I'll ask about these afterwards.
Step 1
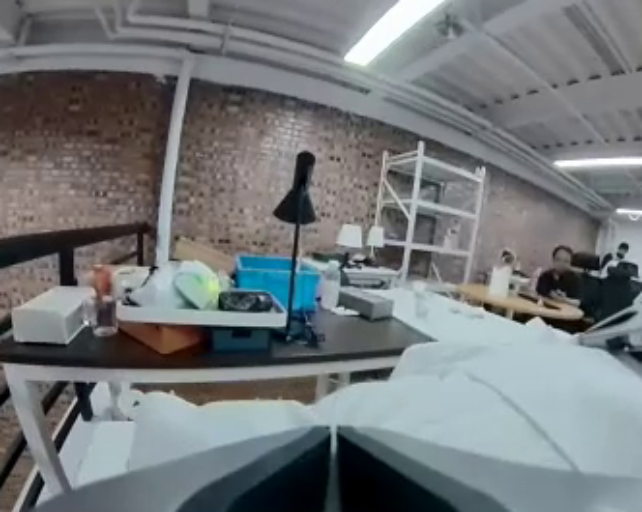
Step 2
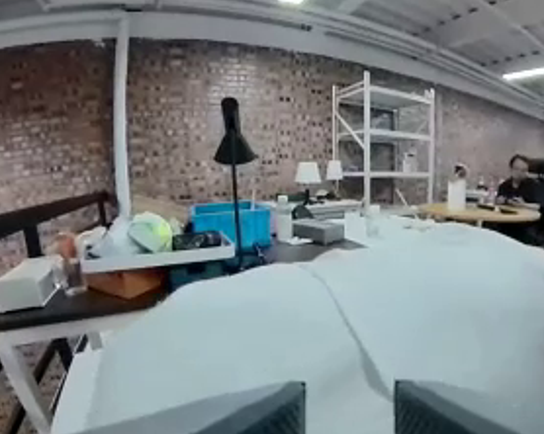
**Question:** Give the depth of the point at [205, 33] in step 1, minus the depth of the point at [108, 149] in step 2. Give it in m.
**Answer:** -0.56 metres

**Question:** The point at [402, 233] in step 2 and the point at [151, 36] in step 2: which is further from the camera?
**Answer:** The point at [151, 36] in step 2

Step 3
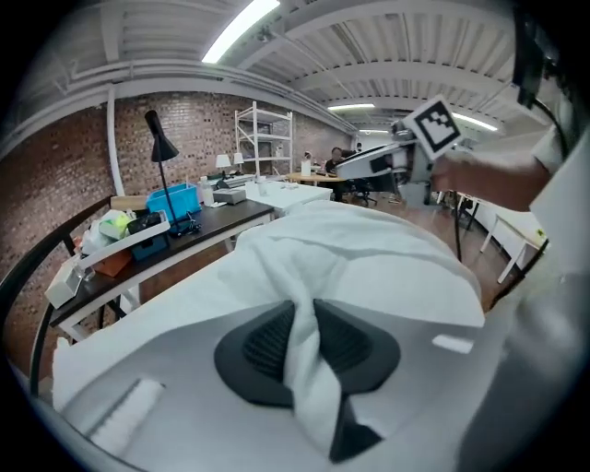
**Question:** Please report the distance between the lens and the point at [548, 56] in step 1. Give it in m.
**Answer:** 2.05 metres

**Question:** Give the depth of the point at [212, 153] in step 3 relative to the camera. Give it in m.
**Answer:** 2.10 metres

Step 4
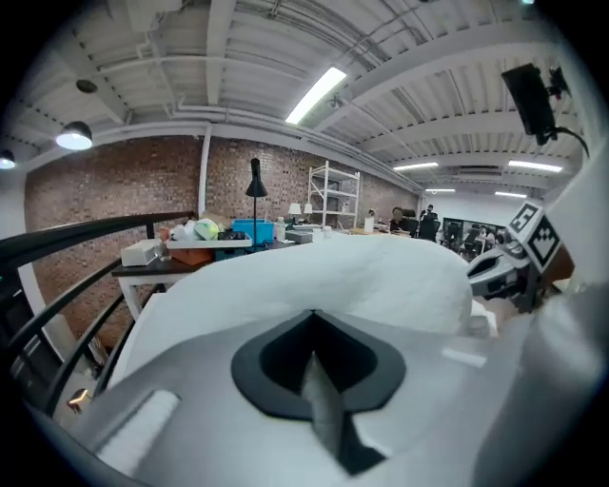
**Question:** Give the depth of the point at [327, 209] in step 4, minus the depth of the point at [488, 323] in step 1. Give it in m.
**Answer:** 2.41 metres

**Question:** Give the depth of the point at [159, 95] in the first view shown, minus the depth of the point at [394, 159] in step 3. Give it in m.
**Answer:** 2.20 metres

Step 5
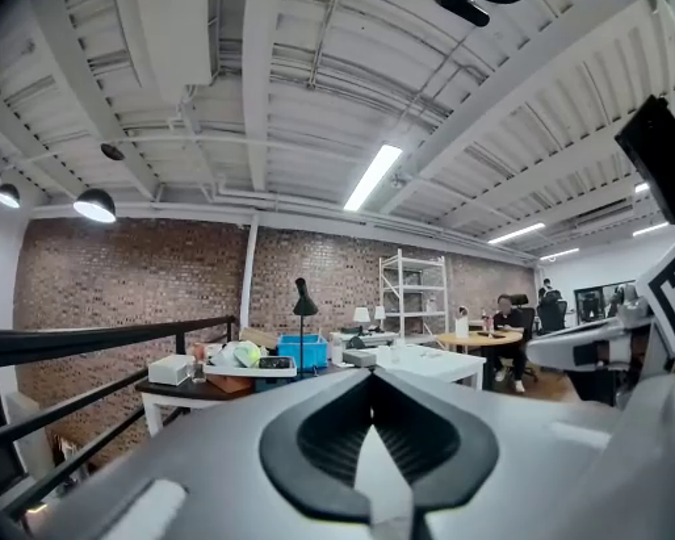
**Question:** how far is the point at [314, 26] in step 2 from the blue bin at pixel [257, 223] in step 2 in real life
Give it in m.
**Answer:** 2.85 metres

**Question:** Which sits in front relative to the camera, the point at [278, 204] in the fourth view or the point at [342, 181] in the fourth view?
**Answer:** The point at [278, 204] in the fourth view

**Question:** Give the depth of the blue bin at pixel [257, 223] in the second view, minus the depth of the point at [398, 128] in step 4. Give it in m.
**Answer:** -1.20 metres

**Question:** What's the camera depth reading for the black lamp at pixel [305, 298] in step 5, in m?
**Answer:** 1.00 metres

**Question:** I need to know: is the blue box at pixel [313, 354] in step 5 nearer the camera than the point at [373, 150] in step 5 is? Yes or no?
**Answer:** Yes

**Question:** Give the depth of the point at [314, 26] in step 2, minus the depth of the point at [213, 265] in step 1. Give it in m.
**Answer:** 1.97 metres

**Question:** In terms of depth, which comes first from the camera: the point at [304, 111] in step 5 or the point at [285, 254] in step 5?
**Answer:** The point at [304, 111] in step 5

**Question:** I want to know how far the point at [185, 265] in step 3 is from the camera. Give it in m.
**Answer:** 1.40 metres

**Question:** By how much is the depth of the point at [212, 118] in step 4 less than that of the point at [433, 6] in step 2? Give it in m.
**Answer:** 0.93 metres

